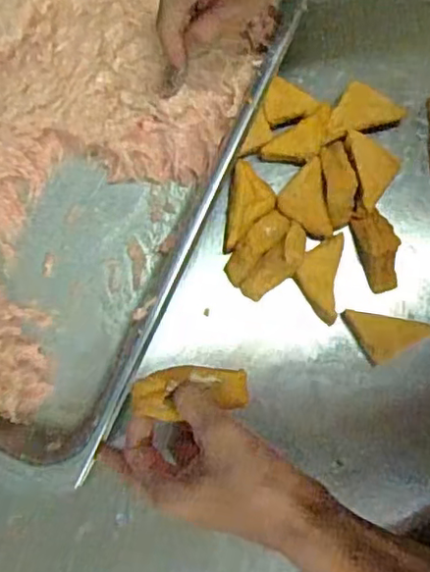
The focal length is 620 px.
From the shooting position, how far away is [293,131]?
57.3cm

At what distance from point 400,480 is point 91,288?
1.072 ft

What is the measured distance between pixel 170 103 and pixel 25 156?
5.91 inches

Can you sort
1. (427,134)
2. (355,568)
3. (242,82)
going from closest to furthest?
(355,568), (242,82), (427,134)

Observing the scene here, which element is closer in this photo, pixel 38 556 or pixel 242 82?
pixel 242 82

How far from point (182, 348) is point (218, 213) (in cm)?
13.3

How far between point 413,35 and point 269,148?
0.669ft

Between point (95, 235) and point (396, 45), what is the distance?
361 mm

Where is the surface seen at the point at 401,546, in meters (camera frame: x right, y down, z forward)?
(0.108, 0.151, 0.370)

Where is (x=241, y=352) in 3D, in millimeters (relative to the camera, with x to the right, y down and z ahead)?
(24, 62, 581)

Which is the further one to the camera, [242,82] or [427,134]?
[427,134]

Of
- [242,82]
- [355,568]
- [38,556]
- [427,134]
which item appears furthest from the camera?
[38,556]

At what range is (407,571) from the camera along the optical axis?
1.171 feet

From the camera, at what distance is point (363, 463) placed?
56.6 centimetres

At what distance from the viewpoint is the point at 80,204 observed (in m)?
0.602

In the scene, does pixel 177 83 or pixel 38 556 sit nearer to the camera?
pixel 177 83

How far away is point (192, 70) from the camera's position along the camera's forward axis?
549 mm

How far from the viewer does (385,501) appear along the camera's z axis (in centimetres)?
55.9

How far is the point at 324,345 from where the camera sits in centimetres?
58.9

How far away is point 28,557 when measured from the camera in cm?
141.0

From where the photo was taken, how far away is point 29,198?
0.595m

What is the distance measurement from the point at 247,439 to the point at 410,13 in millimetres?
473

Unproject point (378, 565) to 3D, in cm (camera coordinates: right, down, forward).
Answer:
(9.2, 15.7, 35.8)
